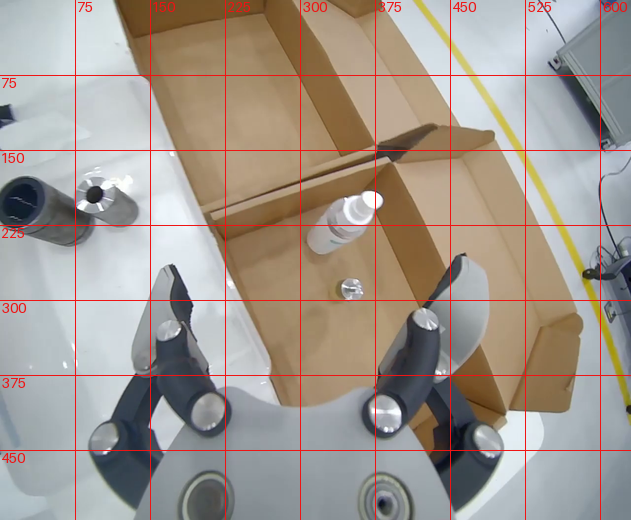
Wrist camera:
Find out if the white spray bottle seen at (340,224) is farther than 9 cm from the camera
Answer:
yes
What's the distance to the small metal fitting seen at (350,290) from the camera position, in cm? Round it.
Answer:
25 cm
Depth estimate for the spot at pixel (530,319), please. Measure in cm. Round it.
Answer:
34 cm
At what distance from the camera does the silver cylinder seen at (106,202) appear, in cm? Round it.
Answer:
22 cm
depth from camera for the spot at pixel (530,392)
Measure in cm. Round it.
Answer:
25 cm
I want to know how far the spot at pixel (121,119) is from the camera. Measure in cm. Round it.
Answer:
23 cm
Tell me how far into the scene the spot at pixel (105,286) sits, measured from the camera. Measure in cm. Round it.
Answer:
25 cm
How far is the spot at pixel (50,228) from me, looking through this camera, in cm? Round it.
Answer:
21 cm
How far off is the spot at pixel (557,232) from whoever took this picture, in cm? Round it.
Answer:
127 cm
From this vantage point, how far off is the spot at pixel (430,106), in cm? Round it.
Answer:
40 cm
